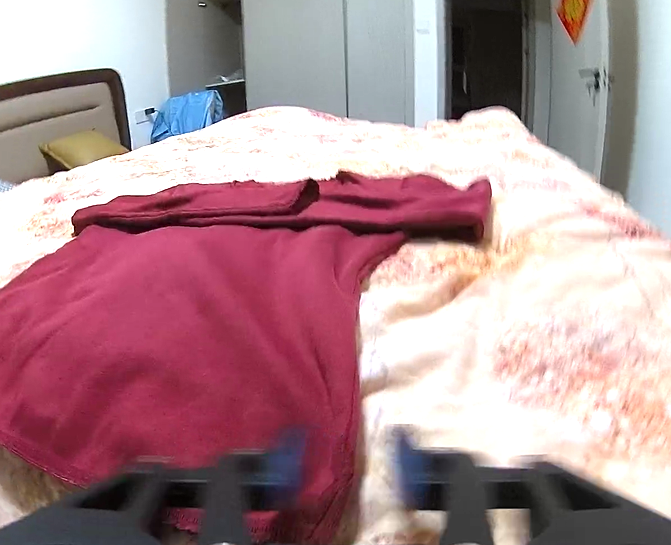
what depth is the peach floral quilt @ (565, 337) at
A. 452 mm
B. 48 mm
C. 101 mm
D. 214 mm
D
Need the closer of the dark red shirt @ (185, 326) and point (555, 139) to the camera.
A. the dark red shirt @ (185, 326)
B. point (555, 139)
A
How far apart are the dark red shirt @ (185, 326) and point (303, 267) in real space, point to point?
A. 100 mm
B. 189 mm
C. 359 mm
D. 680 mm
A
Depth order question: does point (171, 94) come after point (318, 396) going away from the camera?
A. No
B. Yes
B
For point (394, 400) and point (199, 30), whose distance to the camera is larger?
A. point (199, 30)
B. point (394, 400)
A
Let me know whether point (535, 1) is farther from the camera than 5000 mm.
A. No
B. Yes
A
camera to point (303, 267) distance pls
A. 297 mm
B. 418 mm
A
